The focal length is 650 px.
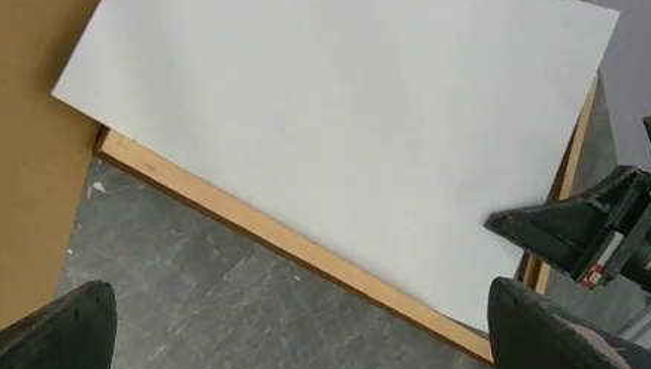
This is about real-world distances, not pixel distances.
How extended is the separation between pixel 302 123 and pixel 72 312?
1.212 ft

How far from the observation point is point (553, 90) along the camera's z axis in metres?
0.568

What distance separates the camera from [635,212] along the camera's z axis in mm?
506

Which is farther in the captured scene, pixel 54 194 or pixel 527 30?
pixel 527 30

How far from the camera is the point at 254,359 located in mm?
446

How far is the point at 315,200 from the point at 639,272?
0.260 m

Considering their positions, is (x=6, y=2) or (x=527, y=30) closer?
(x=6, y=2)

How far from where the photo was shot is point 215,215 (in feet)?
1.384

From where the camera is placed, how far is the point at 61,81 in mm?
365

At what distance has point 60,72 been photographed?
373mm

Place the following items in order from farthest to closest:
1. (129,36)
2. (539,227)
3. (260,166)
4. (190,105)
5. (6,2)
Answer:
(539,227), (260,166), (190,105), (129,36), (6,2)

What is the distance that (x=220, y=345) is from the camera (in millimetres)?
430

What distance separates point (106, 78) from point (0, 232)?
10.9cm

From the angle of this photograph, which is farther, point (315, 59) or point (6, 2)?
point (315, 59)

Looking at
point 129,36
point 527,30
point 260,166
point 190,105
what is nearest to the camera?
point 129,36

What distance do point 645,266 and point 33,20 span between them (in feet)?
1.523

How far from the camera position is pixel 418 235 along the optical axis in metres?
0.540

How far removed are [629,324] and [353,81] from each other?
48.2 centimetres

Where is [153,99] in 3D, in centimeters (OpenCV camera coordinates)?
(-10.9, -5.4, 40.8)

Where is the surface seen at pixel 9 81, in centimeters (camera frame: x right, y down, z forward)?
(-17.6, -5.7, 35.7)

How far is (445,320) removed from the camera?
0.540 meters

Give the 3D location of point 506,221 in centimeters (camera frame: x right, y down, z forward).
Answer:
(15.1, 3.1, 54.1)

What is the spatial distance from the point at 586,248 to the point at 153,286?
13.33 inches
